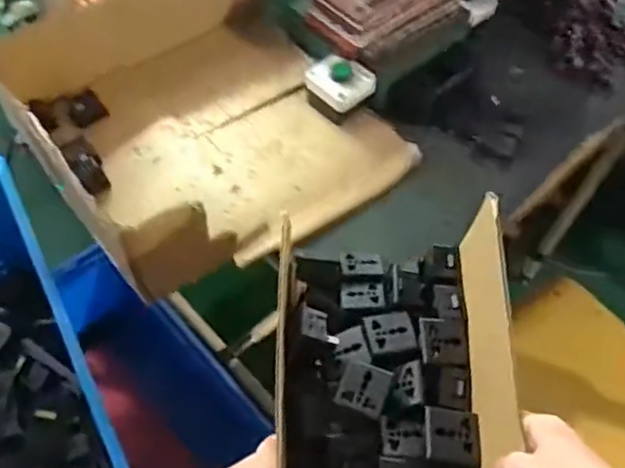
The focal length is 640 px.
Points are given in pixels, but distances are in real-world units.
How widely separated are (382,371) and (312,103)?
0.444 meters

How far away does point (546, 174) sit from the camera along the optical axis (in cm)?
80.9

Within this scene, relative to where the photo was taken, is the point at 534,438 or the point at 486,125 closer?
the point at 534,438

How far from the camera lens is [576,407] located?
1.001 metres

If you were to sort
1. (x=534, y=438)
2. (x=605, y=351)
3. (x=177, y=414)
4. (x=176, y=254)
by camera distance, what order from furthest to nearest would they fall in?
(x=177, y=414)
(x=605, y=351)
(x=176, y=254)
(x=534, y=438)

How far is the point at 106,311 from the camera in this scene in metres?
1.338

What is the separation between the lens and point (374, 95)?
0.853 metres

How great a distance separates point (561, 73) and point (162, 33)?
22.15 inches

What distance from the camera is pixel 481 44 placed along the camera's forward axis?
893 millimetres

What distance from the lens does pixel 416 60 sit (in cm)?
87.7

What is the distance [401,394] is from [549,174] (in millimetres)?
428

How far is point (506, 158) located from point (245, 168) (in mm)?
336

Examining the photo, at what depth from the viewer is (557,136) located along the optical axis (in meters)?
0.840

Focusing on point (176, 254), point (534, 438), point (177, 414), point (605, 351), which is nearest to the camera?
point (534, 438)

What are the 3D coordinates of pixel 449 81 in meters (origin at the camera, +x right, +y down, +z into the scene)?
(0.186, -0.208, 0.866)

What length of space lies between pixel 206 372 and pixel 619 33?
841 millimetres

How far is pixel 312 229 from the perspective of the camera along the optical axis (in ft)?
2.500

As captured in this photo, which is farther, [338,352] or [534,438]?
[338,352]

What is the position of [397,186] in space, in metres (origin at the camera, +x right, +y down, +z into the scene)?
(0.110, -0.062, 0.826)

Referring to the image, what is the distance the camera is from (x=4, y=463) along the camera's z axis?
899mm

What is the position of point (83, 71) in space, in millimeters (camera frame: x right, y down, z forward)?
(-307, -219, 855)

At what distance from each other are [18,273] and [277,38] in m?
0.617

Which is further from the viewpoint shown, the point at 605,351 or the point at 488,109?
the point at 605,351
